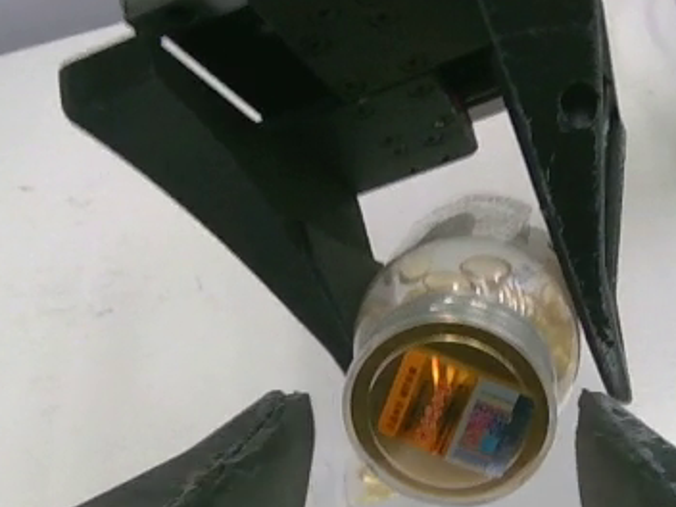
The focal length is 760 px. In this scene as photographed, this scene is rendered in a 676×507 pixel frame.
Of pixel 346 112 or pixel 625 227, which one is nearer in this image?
pixel 346 112

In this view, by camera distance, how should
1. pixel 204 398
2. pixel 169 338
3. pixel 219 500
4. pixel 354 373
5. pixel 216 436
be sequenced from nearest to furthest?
pixel 219 500 → pixel 216 436 → pixel 354 373 → pixel 204 398 → pixel 169 338

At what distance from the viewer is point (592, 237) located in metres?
0.160

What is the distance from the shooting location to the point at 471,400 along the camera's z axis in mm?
133

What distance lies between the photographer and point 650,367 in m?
0.373

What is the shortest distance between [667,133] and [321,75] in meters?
0.349

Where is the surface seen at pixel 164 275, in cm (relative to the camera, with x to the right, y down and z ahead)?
(-11.3, 1.6, 51.8)

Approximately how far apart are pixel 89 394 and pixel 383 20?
0.392m

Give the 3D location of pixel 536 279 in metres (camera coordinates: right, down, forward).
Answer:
(0.042, 0.005, 0.156)

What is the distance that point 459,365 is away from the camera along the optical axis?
133 mm

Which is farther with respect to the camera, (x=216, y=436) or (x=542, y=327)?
(x=542, y=327)

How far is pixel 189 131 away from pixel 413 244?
56mm

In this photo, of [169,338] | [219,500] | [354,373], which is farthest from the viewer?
[169,338]

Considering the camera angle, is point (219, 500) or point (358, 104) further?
point (358, 104)

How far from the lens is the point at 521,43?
13.7 cm

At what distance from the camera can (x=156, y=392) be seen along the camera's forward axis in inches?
18.48

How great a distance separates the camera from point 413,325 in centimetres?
13.5

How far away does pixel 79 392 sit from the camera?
1.604ft

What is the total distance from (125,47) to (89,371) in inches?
15.11

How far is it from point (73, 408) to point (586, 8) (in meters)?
0.431

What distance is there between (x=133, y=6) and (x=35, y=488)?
386mm

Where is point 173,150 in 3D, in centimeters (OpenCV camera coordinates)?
(-3.2, -2.0, 15.7)

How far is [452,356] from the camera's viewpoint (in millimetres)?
133
